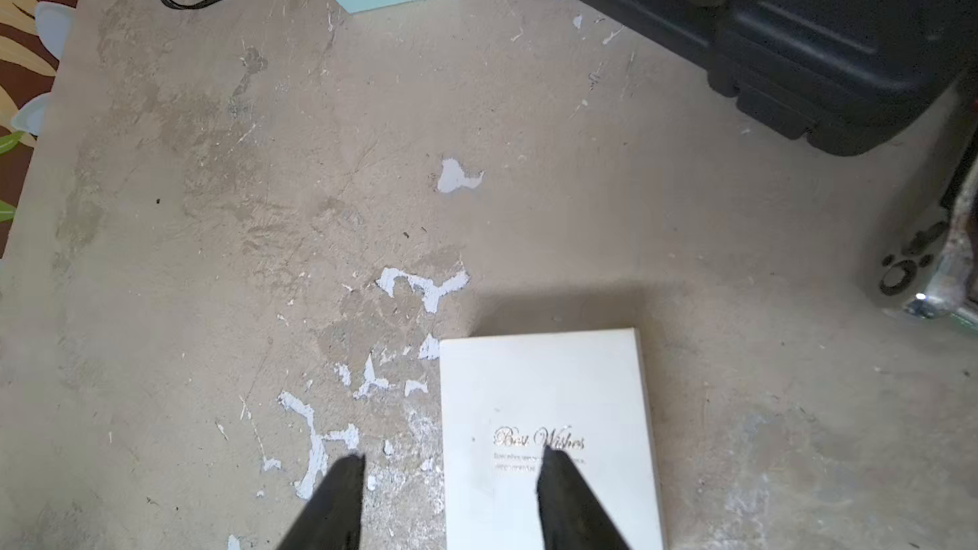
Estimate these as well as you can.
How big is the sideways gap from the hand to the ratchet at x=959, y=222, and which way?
0.181 m right
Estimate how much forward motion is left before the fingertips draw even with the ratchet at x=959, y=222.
~0.082 m
